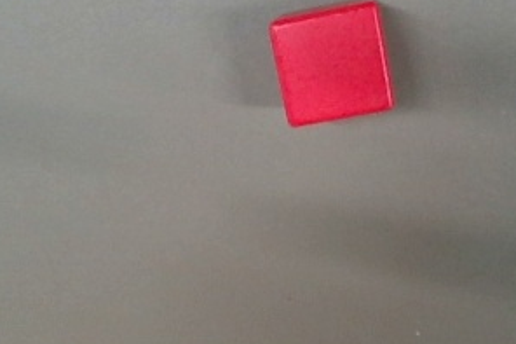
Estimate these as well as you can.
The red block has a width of 4.8 cm.
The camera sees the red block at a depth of 29.9 cm.
